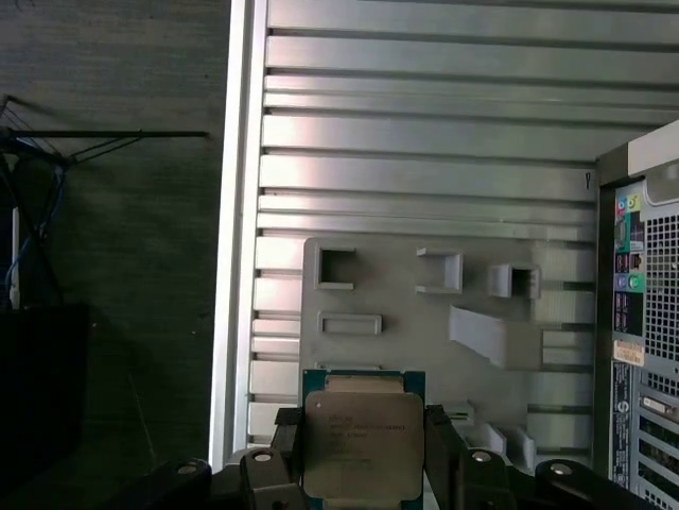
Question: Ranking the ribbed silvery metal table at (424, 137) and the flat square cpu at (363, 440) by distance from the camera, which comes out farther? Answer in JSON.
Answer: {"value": "ribbed silvery metal table"}

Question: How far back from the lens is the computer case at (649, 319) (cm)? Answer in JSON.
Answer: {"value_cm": 34.1}

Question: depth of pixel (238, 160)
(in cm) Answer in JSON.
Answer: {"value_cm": 41.2}

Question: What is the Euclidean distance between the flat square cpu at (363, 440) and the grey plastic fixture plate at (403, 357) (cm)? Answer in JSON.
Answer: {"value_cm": 25.5}

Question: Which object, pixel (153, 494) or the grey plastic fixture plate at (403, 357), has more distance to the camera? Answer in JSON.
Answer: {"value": "grey plastic fixture plate at (403, 357)"}

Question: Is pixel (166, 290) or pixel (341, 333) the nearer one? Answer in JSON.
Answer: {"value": "pixel (341, 333)"}

